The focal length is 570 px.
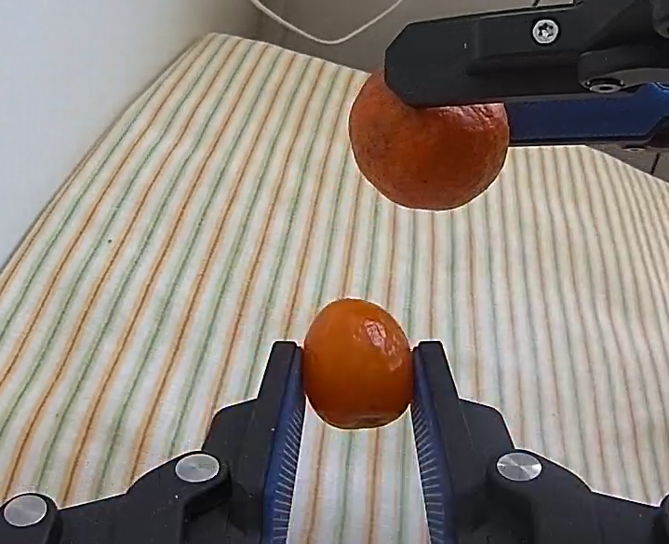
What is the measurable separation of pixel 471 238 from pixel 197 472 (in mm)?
206

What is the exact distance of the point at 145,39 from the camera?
0.261m

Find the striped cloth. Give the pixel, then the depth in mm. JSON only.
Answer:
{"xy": [109, 264], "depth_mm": 209}

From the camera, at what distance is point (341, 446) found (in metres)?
0.183

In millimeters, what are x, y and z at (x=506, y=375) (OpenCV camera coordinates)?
(67, 42, 216)

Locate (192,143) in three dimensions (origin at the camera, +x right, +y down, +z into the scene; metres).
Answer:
(-0.068, -0.060, 0.261)

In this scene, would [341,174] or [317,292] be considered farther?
[341,174]

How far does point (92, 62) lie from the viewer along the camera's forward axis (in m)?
0.218

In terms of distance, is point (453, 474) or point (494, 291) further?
point (494, 291)

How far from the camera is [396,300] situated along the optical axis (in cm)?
23.0

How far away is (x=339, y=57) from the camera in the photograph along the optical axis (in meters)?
0.494

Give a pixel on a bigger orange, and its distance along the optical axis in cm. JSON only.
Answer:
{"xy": [430, 156], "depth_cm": 13.8}

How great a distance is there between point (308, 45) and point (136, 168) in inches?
12.20

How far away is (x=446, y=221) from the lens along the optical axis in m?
0.266

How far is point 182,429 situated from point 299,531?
48mm

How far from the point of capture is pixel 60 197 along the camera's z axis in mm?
224

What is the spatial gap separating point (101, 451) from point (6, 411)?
35mm

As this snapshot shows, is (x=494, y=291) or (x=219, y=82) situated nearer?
(x=494, y=291)

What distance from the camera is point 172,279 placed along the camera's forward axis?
21.2 cm

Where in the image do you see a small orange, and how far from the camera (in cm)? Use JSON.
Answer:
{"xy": [357, 377], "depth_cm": 11.5}
